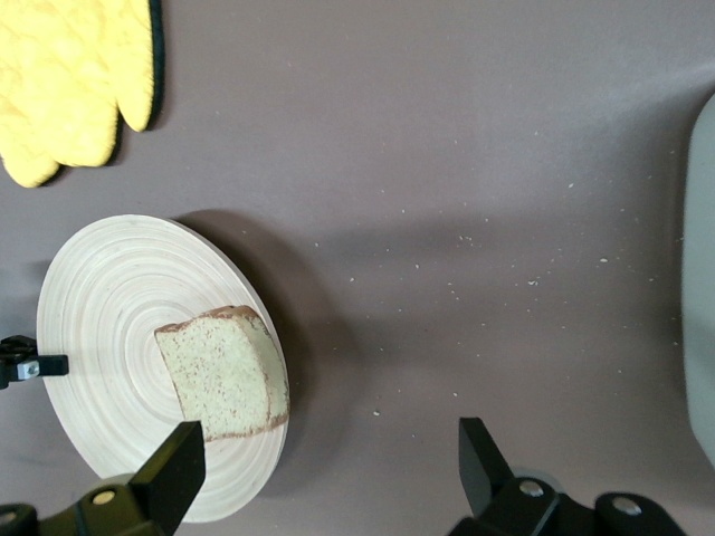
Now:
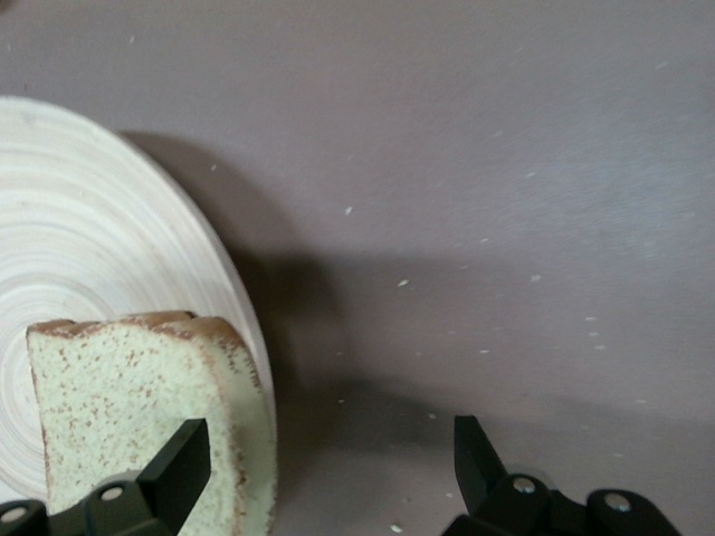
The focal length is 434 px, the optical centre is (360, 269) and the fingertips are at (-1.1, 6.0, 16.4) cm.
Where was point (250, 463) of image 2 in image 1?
[269, 370]
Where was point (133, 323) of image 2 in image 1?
[205, 316]
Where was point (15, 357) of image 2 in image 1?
[149, 349]
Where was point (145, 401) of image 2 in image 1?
[219, 354]
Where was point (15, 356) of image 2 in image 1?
[149, 349]
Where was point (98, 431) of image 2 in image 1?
[201, 376]
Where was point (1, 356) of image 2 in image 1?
[142, 350]
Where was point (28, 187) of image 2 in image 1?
[138, 256]
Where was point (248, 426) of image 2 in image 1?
[265, 353]
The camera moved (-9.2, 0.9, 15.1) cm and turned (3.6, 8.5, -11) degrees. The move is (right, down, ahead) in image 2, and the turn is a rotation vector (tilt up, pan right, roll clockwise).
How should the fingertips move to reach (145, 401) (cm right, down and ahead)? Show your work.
Same point in image 1: (219, 354)
Lens distortion: small
Without the rotation = (219, 354) rotated by (-3.6, -8.5, 11) degrees = (124, 352)
Parallax in y = 352 − 401 = -49 px
Pixels from centre = 352 − 269 = 83 px
Depth = (focal length × move down − pixels from centre × move ahead) / parallax = (434 × 0.9 − 83 × 15.1) / (-49) = (390.6 − 1253.3) / (-49) = -862.7 / (-49) = 17.6 cm
Right of the camera = (x − centre x) × depth / focal length = (145 − 360) × 17.6 / 434 = -8.7 cm
Down from the camera = (y − centre y) × depth / focal length = (401 − 269) × 17.6 / 434 = 5.4 cm
From the fingertips = (right, down, depth) − fingertips = (-8.7, 5.4, 17.6) − (-1.1, 6.0, 16.4) = (-7.6, -0.6, 1.2) cm
Is that point where the fingertips would close? no
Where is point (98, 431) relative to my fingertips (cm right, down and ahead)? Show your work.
Same point in image 1: (201, 376)
Lens distortion: small
Without the rotation = (201, 376) rotated by (-3.6, -8.5, 11) degrees = (98, 372)
Parallax in y = 372 − 431 = -59 px
Pixels from centre = 372 − 269 = 103 px
Depth = (focal length × move down − pixels from centre × move ahead) / parallax = (434 × 0.9 − 103 × 15.1) / (-59) = (390.6 − 1555.3) / (-59) = -1164.7 / (-59) = 19.7 cm
Right of the camera ≈ -12.0 cm
Down from the camera ≈ 7.5 cm
From the fingertips = (right, down, depth) − fingertips = (-12.0, 7.5, 19.7) − (-1.1, 6.0, 16.4) = (-10.9, 1.5, 3.3) cm
Is that point where the fingertips would close? no
